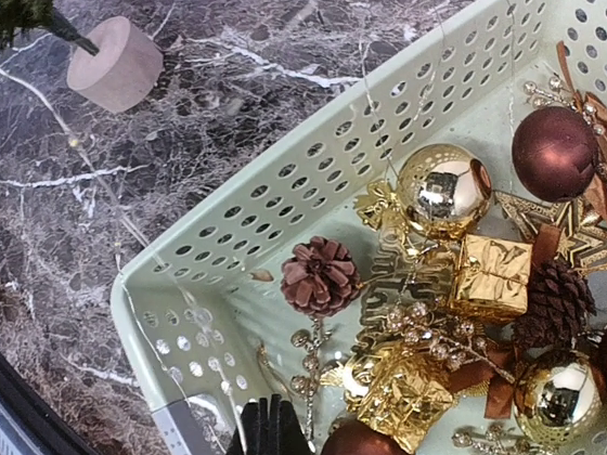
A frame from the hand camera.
Seen through the front of a slide of this image, which side holds the gold ball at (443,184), left or right?
1) right
2) left

1

After a left-right flip of the image, is the pine cone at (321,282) to the left or right of the gold ball?
1) left
2) right

2

Which side of the frame should the arm head for if it wants to avoid the basket at (451,89): left or right?
1) right
2) left

2

Reading the photo row by row from the top, which of the gold ball or the pine cone would you reach first?
1) the pine cone
2) the gold ball

2

Looking at this photo's reflection in a mirror, which side of the picture is the basket at (451,89) on, left or right?
1) right
2) left

2

